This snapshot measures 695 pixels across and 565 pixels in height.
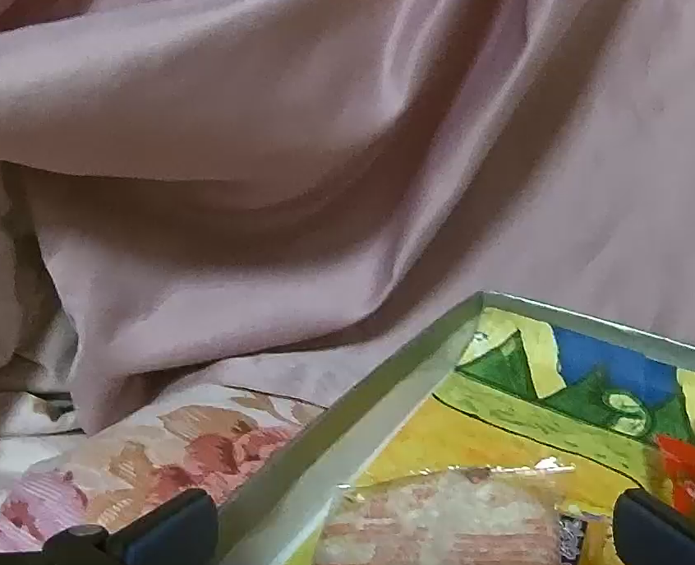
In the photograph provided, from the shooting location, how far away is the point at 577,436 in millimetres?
264

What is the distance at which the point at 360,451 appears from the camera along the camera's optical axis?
227mm

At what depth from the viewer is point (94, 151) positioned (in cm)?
23.8

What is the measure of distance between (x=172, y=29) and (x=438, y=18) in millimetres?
126

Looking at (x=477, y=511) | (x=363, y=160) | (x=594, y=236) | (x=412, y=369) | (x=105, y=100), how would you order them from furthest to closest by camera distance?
1. (x=594, y=236)
2. (x=363, y=160)
3. (x=412, y=369)
4. (x=105, y=100)
5. (x=477, y=511)

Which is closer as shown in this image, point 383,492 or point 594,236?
point 383,492

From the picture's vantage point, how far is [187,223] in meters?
0.306

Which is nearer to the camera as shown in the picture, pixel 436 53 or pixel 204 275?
pixel 436 53

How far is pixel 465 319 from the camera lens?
323 millimetres

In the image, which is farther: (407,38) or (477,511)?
(407,38)

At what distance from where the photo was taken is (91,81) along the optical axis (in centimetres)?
21.2

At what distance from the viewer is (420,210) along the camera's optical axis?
0.328 metres

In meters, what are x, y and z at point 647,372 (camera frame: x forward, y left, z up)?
(0.298, -0.160, -0.046)

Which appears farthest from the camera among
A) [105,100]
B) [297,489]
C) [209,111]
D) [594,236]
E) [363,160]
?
[594,236]

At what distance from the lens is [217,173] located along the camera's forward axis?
27.1 centimetres

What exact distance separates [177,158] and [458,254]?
7.77 inches

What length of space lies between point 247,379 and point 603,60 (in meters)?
0.299

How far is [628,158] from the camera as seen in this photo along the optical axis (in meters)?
0.362

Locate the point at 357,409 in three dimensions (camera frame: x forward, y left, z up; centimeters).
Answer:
(22.9, -0.4, -4.8)

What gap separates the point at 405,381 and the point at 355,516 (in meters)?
0.098

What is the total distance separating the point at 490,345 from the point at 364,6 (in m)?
0.190

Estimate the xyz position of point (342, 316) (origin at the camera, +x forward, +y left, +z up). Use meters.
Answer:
(0.340, 0.003, -0.019)

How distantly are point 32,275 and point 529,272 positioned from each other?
0.301 meters
